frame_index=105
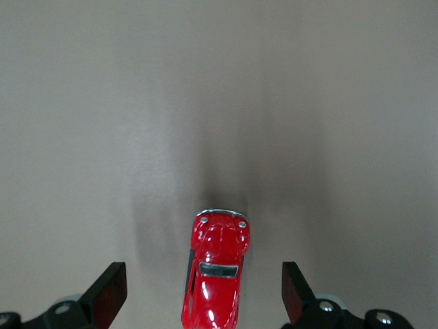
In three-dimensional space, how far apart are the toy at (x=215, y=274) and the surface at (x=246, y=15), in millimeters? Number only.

208

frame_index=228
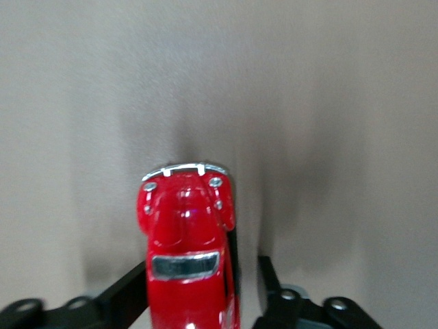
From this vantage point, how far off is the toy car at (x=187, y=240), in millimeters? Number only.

124

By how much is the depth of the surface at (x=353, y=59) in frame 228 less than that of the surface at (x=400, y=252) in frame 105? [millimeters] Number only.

97

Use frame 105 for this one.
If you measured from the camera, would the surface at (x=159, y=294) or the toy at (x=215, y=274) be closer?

toy at (x=215, y=274)

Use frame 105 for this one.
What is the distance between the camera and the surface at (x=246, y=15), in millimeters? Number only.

224

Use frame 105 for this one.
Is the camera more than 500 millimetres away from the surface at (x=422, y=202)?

nope

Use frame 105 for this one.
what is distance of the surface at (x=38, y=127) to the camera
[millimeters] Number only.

215

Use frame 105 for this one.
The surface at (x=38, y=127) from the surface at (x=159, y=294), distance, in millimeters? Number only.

171

